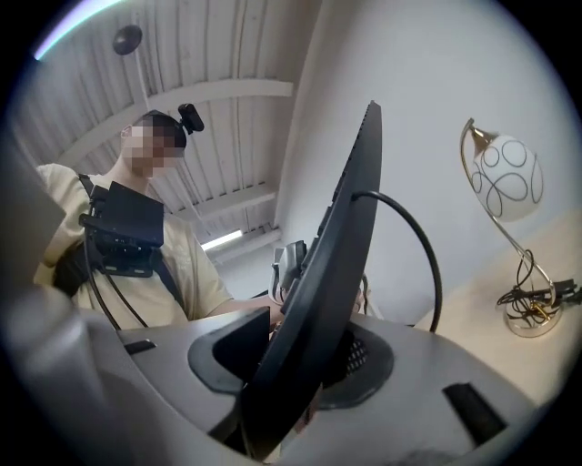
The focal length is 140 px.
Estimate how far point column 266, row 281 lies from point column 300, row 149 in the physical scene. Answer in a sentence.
It comes to 10 ft.
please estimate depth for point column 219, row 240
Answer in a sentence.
That's 7 ft.
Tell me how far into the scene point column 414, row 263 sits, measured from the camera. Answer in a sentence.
It's roughly 3 ft from the lens.
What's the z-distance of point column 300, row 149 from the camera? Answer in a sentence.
It's 5 ft away.
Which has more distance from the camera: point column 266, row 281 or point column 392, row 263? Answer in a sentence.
Point column 266, row 281 is the more distant one.
